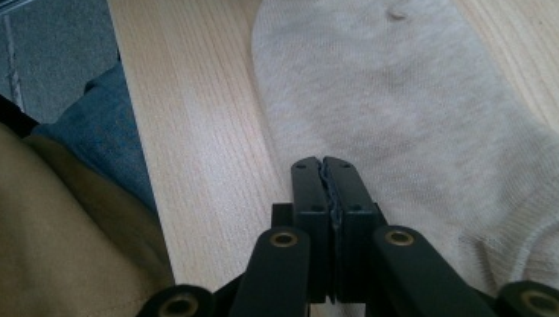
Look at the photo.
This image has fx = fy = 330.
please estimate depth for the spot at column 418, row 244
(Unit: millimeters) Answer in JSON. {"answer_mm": 61}
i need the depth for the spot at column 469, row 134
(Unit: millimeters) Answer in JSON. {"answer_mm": 109}
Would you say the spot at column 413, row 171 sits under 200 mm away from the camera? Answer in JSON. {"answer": true}
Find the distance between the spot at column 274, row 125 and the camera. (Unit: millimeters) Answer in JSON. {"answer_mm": 123}
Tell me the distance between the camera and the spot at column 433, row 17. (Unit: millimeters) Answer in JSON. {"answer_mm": 122}
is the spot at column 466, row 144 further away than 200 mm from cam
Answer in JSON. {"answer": false}
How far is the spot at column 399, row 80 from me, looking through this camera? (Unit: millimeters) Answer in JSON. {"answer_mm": 119}
